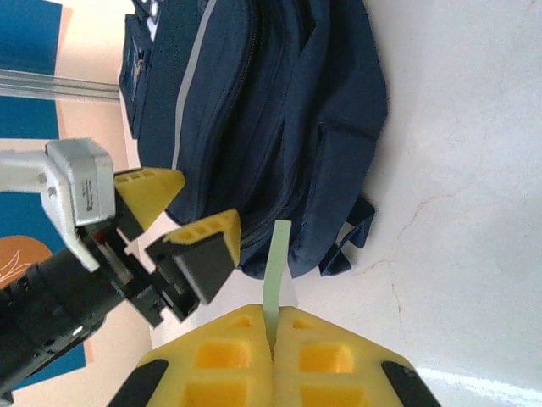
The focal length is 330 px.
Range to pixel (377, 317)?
248 millimeters
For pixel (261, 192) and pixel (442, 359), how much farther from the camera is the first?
50 millimeters
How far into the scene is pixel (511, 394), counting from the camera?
181 millimeters
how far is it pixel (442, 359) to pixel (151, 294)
194 millimeters
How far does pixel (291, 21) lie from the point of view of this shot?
196 millimeters
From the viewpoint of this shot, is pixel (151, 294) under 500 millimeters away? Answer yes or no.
Yes
